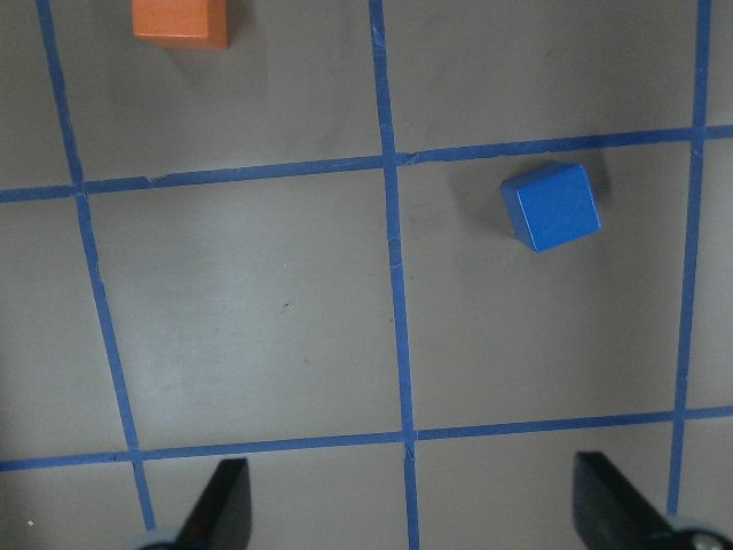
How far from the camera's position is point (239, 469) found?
13.8cm

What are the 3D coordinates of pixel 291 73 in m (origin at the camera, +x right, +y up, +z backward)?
(-0.058, 0.150, -0.398)

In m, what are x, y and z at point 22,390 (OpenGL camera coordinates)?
(-0.303, -0.101, -0.463)

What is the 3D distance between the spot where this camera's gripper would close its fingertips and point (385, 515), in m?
0.37

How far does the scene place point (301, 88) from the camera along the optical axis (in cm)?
40.1

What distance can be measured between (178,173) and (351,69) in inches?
6.14

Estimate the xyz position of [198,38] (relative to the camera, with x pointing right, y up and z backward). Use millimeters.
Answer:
(-111, 155, -348)

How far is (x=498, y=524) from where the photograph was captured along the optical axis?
1.619 ft

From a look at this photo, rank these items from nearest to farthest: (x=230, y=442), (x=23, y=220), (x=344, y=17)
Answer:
(x=344, y=17), (x=23, y=220), (x=230, y=442)

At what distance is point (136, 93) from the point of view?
0.40 m

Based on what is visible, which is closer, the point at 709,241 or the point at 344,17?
the point at 344,17

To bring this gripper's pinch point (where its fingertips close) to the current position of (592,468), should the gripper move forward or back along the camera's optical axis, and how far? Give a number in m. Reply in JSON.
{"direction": "back", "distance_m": 0.027}

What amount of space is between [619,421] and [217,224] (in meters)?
0.38

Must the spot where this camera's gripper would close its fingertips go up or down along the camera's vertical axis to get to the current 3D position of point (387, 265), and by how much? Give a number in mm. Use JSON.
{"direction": "up", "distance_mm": 66}

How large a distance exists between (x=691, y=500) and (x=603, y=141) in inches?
13.39

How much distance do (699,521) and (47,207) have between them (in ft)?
2.08

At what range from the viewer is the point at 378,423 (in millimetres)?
469

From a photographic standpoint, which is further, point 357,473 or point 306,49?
point 357,473

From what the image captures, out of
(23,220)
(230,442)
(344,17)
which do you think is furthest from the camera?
(230,442)

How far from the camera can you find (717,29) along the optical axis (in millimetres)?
388

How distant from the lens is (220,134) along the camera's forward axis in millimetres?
409

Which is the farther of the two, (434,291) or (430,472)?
(430,472)

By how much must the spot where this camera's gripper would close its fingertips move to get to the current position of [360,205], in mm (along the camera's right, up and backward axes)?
(-19, 113, -262)

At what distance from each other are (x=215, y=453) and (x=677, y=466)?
41.5cm

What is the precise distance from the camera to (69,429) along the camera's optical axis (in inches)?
18.58

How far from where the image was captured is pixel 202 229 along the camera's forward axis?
1.403 feet

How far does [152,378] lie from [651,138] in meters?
0.45
